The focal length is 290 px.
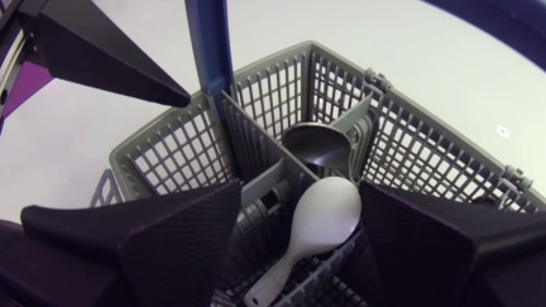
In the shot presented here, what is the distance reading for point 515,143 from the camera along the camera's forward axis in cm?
25.5

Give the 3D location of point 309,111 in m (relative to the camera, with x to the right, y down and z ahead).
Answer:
(0.028, -0.032, 0.218)

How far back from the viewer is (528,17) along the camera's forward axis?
0.03 meters

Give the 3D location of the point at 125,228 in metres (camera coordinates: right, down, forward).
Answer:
(-0.031, 0.016, 0.054)

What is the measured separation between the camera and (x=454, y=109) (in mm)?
294

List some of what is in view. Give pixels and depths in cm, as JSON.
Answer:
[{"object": "white spoon", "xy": [309, 231], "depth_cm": 12.2}]

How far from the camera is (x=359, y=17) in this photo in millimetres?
426

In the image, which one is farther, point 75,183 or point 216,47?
point 75,183

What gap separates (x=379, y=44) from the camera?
37.6cm

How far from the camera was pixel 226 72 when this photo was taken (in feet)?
0.53

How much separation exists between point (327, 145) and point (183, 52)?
0.31 meters

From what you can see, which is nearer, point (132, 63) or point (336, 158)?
point (132, 63)

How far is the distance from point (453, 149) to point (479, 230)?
0.12 meters

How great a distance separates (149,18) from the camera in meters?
0.47

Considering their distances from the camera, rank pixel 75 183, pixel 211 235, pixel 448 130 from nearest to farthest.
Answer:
pixel 211 235 → pixel 448 130 → pixel 75 183

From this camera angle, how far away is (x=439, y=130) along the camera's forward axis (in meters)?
0.14

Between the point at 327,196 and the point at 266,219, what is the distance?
5.9 centimetres

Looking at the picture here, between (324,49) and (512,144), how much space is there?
0.876ft
